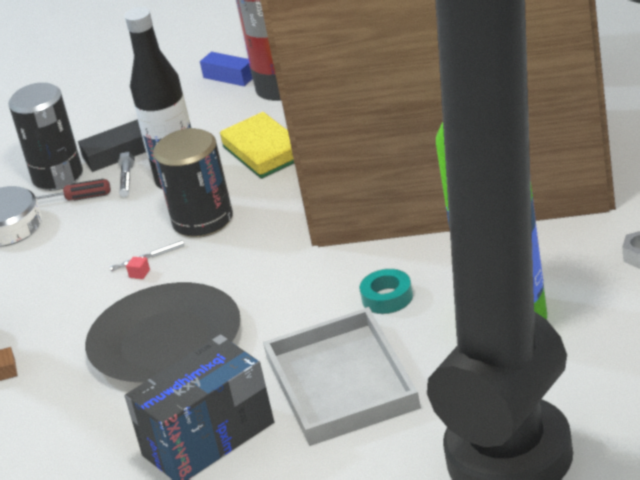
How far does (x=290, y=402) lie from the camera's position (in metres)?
1.99

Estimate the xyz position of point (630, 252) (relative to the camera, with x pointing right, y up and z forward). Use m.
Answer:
(0.333, -0.013, 2.084)

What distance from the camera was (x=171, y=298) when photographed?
85.36 inches

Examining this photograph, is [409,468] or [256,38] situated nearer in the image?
[409,468]

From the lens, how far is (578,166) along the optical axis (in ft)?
7.04

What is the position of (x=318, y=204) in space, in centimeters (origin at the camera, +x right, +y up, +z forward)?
(-0.2, 4.0, 218.4)

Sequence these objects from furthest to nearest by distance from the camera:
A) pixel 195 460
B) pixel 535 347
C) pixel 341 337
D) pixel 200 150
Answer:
pixel 200 150 > pixel 341 337 > pixel 195 460 > pixel 535 347

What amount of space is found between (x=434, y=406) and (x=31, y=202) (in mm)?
716

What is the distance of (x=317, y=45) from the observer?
206.4 centimetres

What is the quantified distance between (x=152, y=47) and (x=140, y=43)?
16 mm

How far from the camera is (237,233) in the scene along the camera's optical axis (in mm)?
2269

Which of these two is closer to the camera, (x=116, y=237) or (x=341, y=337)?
(x=341, y=337)

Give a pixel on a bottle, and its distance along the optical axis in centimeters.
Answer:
[154,86], 228.3 centimeters

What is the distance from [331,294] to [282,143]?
0.953 feet

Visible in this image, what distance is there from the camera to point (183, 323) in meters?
2.14

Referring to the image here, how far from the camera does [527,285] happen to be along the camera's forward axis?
1723 mm

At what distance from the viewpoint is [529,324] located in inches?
68.99

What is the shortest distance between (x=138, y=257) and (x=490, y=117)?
2.416 feet
